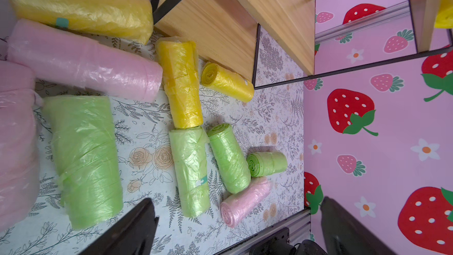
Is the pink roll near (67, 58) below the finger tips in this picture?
No.
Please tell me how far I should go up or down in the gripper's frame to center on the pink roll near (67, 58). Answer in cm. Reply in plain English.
It's 4.7cm up in the gripper's frame.
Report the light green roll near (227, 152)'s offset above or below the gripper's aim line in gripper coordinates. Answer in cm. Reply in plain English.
Move the gripper 14.3cm down.
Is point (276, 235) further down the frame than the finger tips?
Yes.
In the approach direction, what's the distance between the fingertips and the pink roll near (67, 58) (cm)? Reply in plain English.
12.4cm from the fingertips.
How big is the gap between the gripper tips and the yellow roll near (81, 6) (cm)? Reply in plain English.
approx 26.2cm
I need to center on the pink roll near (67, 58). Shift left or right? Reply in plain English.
That's left.
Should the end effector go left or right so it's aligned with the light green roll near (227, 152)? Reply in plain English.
Confirmed: left.
